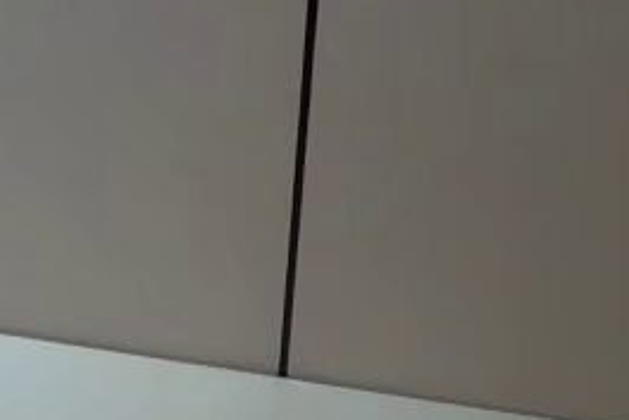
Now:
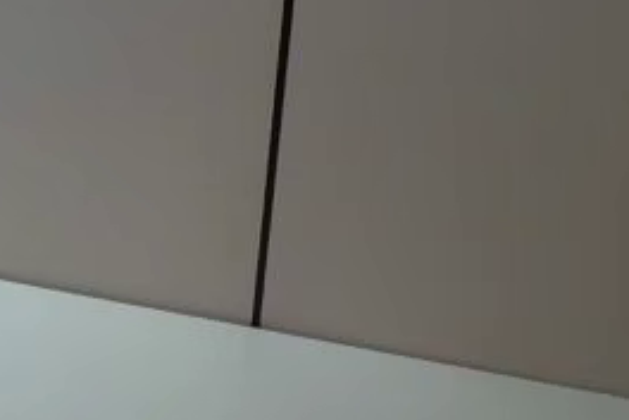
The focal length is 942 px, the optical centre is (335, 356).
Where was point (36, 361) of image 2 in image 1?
out of view
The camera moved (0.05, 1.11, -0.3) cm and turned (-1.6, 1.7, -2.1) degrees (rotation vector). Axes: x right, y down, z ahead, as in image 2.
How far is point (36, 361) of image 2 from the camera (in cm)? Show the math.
Match in image 1: out of view, so can't triangulate
Depth ≈ 44.1 cm
